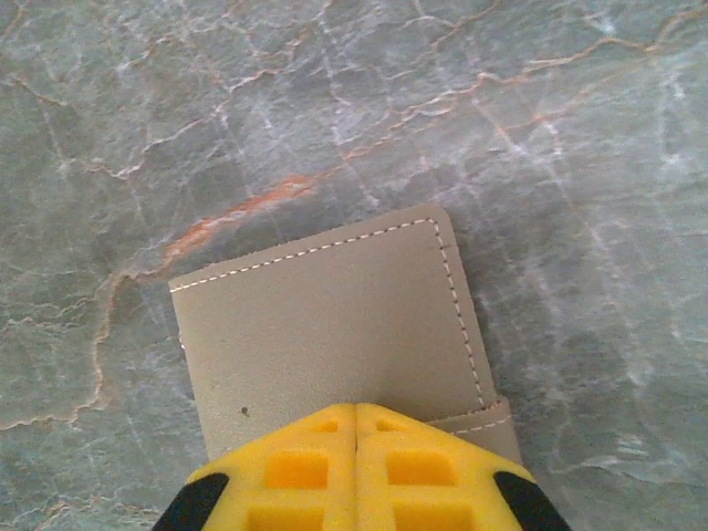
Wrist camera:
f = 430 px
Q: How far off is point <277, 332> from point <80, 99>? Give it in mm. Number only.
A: 105
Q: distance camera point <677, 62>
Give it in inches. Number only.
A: 3.4
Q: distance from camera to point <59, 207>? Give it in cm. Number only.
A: 14.4
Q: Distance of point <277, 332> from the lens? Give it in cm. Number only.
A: 10.0
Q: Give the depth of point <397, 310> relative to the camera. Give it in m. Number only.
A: 0.093
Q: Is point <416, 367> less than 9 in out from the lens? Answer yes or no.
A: Yes
